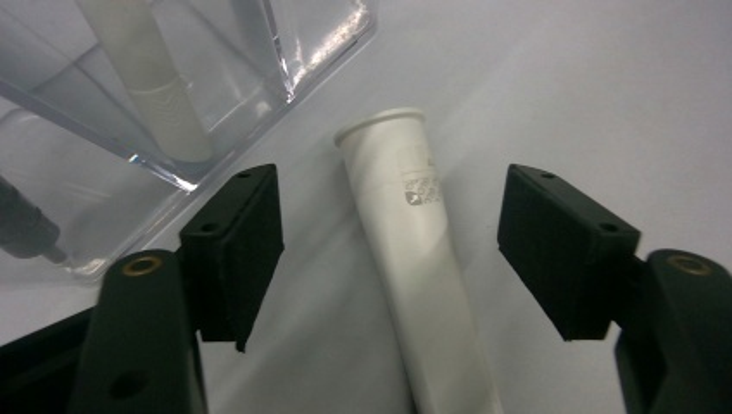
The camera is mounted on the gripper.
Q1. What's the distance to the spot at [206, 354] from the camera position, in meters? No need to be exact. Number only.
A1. 0.11

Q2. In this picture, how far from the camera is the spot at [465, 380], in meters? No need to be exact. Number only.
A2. 0.09

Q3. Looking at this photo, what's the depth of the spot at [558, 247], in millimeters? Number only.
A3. 74

